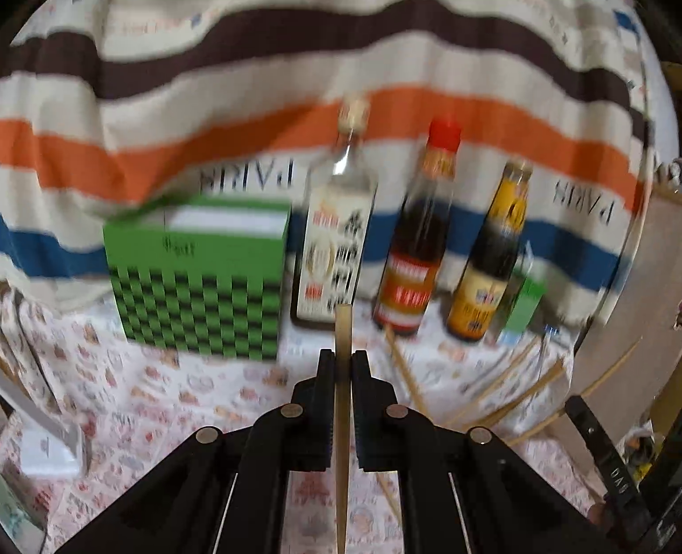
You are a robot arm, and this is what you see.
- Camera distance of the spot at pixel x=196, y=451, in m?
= 0.056
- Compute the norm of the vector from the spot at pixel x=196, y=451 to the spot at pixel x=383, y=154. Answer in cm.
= 28.4
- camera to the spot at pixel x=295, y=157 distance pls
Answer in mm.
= 310
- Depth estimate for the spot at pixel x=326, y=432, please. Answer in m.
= 0.073
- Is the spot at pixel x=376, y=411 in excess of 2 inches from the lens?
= yes
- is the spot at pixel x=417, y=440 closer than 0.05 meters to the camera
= no
